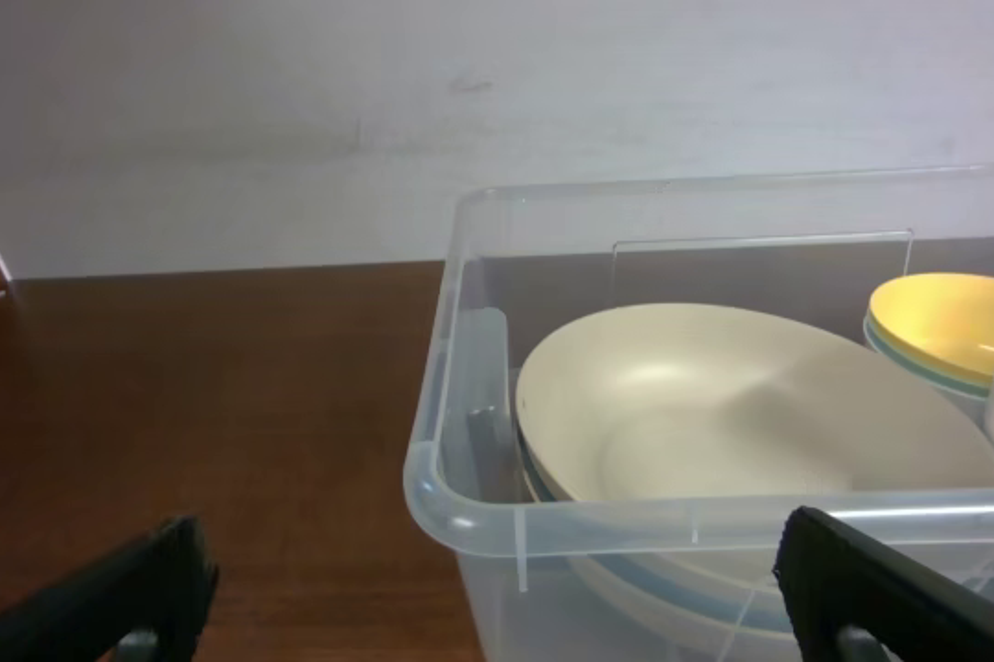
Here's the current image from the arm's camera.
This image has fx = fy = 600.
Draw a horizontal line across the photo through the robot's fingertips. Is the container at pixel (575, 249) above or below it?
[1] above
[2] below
1
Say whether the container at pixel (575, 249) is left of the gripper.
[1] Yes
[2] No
2
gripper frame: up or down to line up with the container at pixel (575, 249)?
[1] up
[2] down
2
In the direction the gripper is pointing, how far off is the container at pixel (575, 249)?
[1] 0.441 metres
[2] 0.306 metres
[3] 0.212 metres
2
